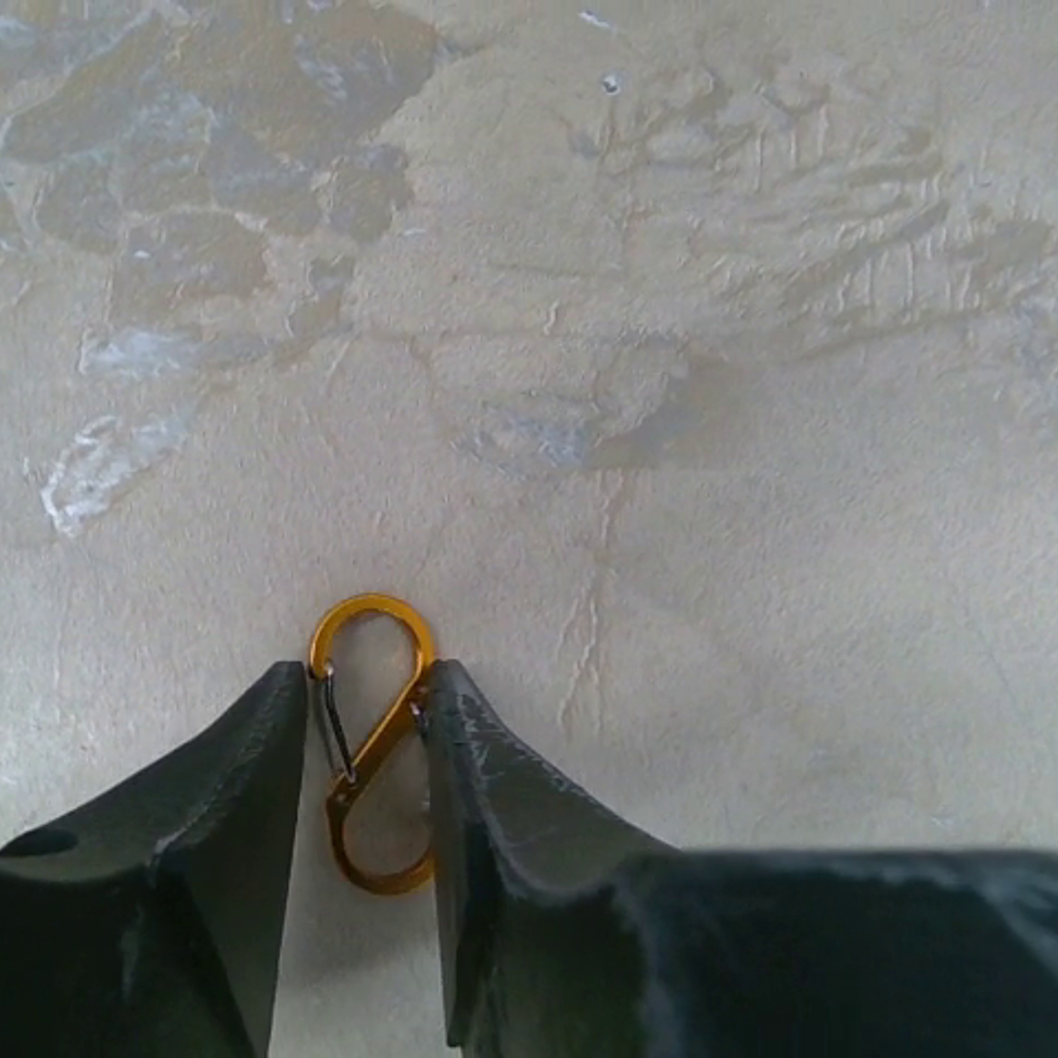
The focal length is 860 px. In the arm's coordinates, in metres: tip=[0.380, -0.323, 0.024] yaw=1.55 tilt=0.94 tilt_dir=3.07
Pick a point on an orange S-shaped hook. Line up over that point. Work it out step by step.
Orange S-shaped hook: at (400, 721)
Where the gripper would land: (366, 678)
Offset right in the picture: about 0.006 m
Offset up in the picture: about -0.008 m
Picture right, in the arm's axes = (cos(yaw), sin(yaw)) = (cos(1.55), sin(1.55)) = (0.021, 1.000)
Picture up, in the arm's axes = (-sin(yaw), cos(yaw)) = (-1.000, 0.021)
Move = offset right * picture right + offset up * picture up = 0.006 * (0.021, 1.000) + (-0.008) * (-1.000, 0.021) = (0.008, 0.006) m
New position = tip + move = (0.380, -0.323) + (0.008, 0.006) = (0.388, -0.317) m
Distance to move = sqrt(0.008^2 + 0.006^2) = 0.010 m
Lined up to begin with (within 0.02 m)? 0.010 < 0.02, so yes
